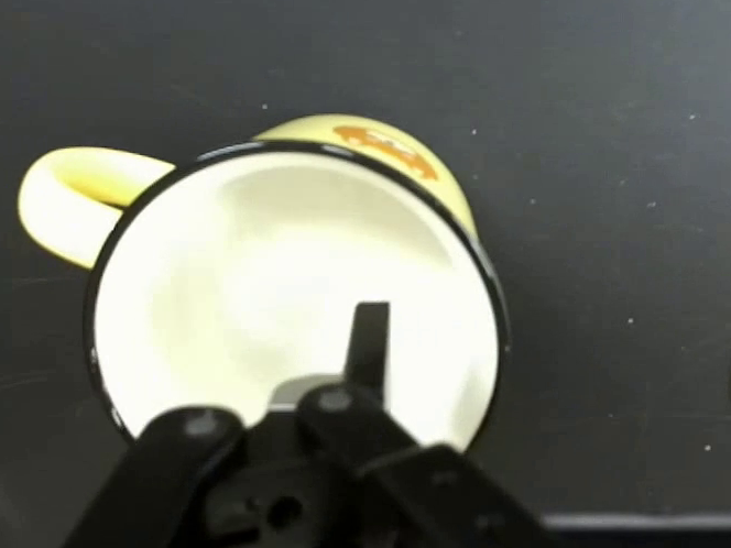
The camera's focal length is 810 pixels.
Out of the spot at (35, 337) and the spot at (391, 42), which one is the farther away? spot at (35, 337)
I'd like to know the distance between the spot at (399, 437) and the spot at (624, 375). [centimeters] No need to be exact. 17
Is it the case that the spot at (370, 13) lies farther from the camera than the spot at (399, 437)? (yes/no) Yes
From the camera, how far is the spot at (706, 45) (centimeters)? No need to be exact. 23
Estimate the camera's range to the spot at (37, 154). [centimeters] No need to be exact. 26
